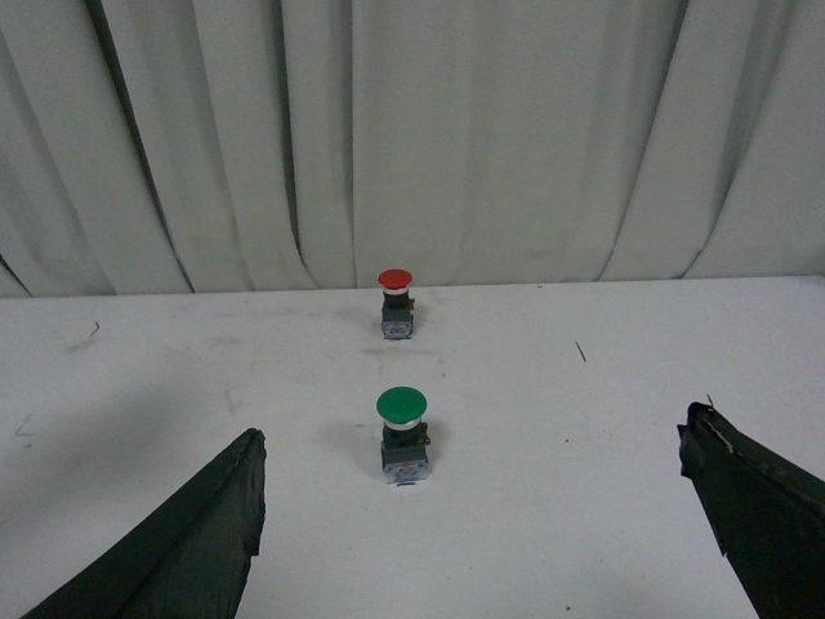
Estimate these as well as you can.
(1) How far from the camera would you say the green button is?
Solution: Approx. 15.5 inches
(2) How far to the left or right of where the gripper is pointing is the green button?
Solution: 0.7 inches to the left
